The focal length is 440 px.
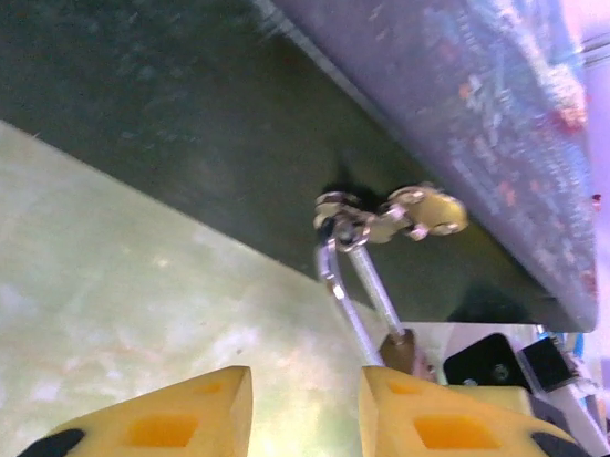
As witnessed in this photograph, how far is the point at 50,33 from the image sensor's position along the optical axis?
0.07 m

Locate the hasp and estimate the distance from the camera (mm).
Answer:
(344, 220), 100 mm

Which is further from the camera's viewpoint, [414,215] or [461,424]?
[414,215]

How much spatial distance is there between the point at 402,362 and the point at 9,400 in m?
0.12

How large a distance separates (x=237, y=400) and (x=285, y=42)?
0.06m

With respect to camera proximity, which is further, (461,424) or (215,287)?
(215,287)

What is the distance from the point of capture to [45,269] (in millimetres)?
110

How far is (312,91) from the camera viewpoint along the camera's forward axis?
0.231ft

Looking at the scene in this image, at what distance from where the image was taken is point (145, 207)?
13.1 cm

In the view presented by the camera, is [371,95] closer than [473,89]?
Yes

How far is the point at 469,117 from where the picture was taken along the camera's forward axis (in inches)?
3.91

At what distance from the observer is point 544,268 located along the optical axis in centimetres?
12.5

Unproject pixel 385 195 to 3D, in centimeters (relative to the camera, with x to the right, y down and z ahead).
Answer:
(1.8, -0.7, 9.6)

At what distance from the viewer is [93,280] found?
118 mm

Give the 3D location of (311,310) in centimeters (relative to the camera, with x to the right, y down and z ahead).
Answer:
(0.3, 3.3, 17.8)

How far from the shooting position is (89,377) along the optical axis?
11.4 centimetres

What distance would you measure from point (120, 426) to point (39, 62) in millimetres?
67

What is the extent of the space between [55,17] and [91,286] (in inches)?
2.83
